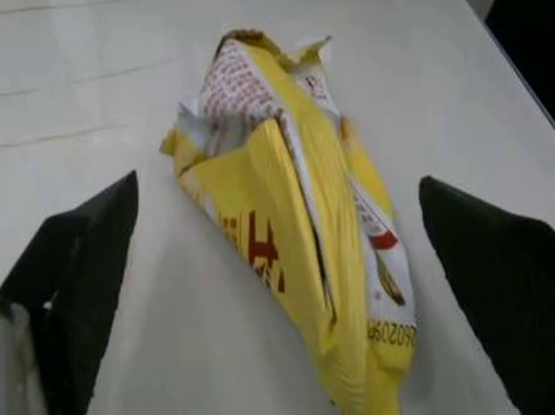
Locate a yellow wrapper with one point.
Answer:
(298, 216)

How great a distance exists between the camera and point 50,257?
0.084 meters

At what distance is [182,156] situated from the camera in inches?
5.57

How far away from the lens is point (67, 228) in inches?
3.59

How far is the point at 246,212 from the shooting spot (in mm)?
120

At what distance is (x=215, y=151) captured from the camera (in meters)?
0.131

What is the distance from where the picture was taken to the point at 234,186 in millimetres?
123
